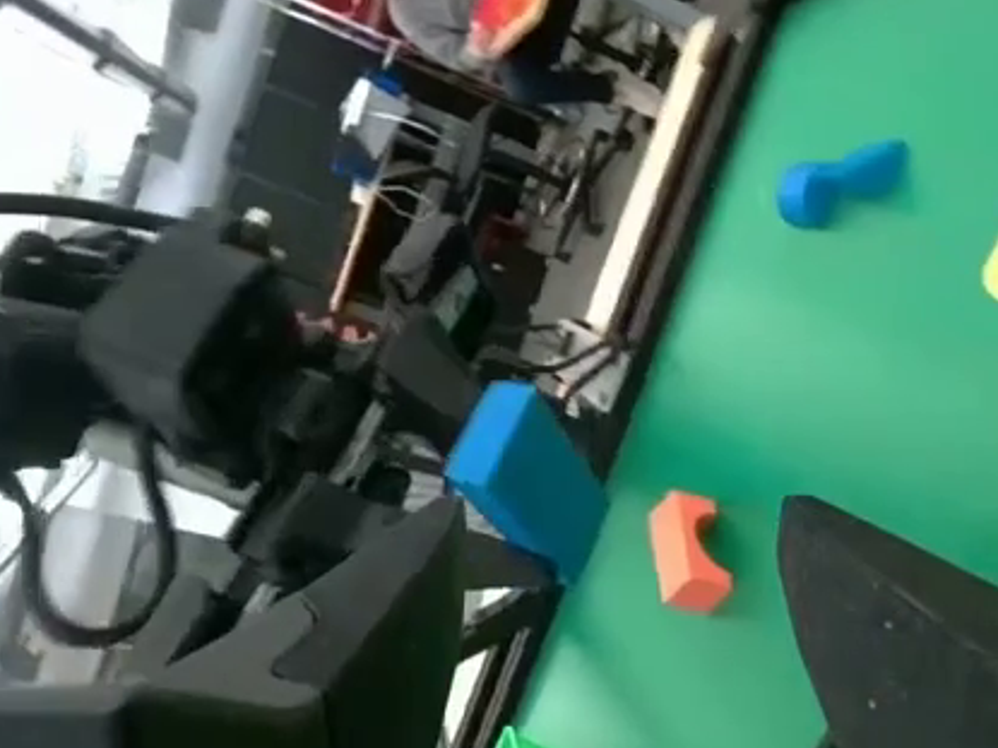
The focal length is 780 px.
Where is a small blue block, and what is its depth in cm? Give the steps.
Location: (826, 183)
Endpoints: (778, 204), (902, 171)
Apparent size = sqrt((902 - 778)**2 + (204 - 171)**2) = 128 px
True size ~ 7.1 cm
Depth = focal length * true size / apparent size = 780 * 7.1 / 128 = 43.3 cm
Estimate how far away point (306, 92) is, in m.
4.061
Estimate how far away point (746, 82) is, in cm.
57.7
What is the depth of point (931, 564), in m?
0.081
